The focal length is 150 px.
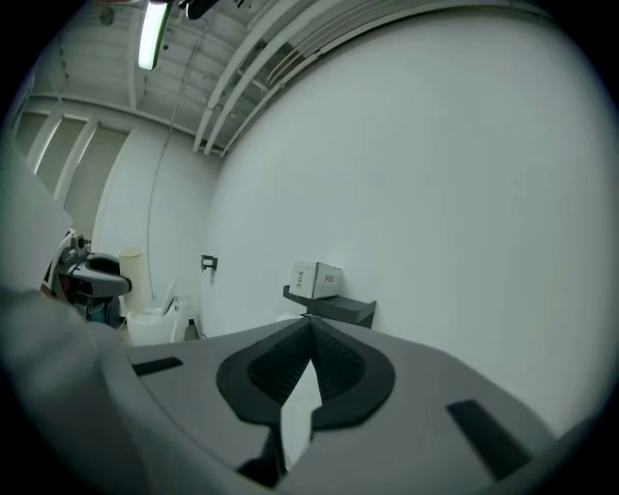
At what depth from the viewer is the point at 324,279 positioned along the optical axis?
0.837 ft

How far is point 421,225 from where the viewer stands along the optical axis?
0.226m

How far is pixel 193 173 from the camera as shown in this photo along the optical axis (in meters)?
1.723

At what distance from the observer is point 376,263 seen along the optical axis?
0.273 meters

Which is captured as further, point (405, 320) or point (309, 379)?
point (309, 379)

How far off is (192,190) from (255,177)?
175.6 cm

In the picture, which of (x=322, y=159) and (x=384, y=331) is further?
(x=322, y=159)

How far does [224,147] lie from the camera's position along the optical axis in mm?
1831

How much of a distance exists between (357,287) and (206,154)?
2.706 metres

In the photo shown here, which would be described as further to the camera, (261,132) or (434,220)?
(261,132)

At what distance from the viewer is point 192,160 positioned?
169.0 centimetres

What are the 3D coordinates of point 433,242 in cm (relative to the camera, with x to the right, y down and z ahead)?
(21.1, -0.6, 20.8)

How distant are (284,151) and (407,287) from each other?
707 millimetres

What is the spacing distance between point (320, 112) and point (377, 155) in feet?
1.347

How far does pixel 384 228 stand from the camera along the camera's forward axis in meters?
0.273

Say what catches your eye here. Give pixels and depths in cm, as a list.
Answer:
- holder (333, 307): 22.2 cm

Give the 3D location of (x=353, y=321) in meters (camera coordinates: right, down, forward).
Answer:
(0.064, 0.115, 0.202)

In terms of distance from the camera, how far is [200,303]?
1392 millimetres
